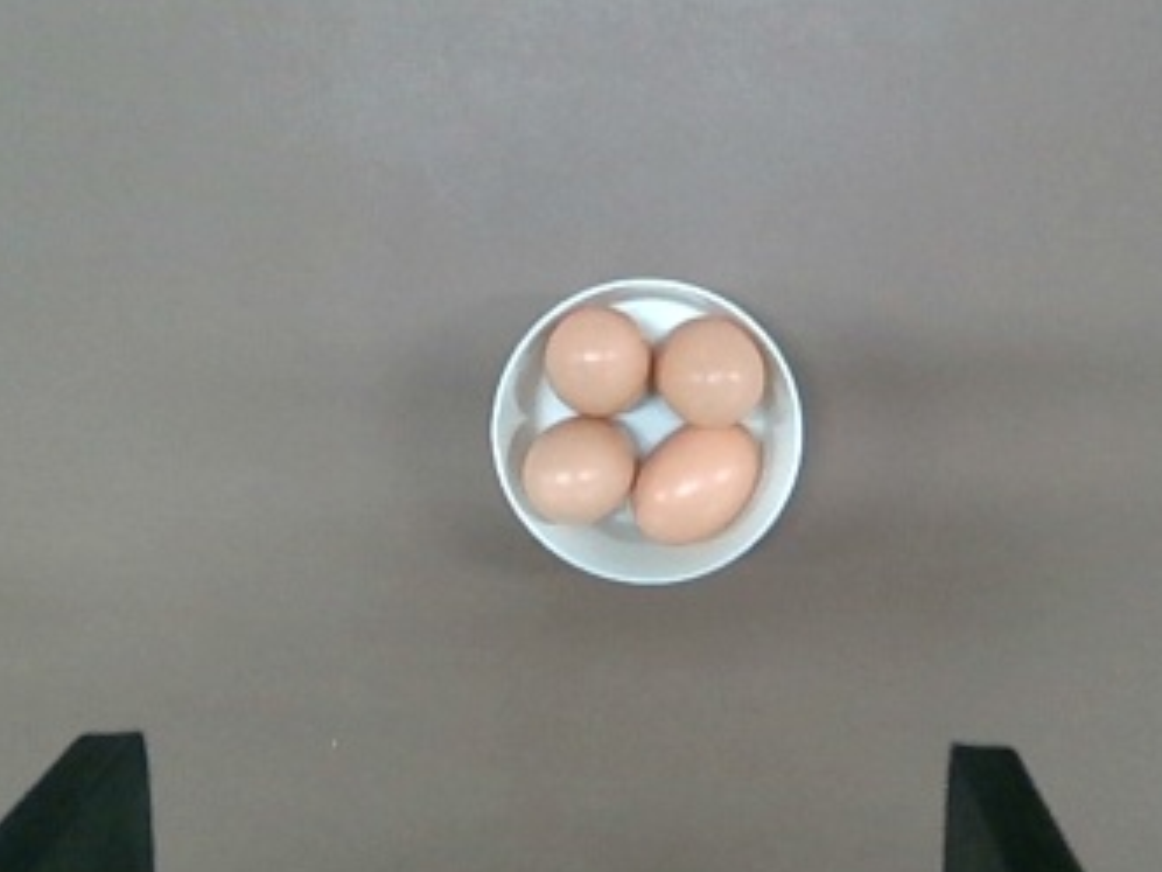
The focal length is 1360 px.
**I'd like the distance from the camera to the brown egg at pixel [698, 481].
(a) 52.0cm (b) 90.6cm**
a

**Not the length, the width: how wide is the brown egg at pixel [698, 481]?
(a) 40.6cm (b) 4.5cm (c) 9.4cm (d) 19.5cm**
b

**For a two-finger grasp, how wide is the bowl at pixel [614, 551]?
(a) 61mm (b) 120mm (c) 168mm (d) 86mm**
b

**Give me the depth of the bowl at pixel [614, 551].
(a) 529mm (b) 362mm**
a

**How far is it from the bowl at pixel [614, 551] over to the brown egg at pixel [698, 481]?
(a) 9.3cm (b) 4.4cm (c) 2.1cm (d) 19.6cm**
b

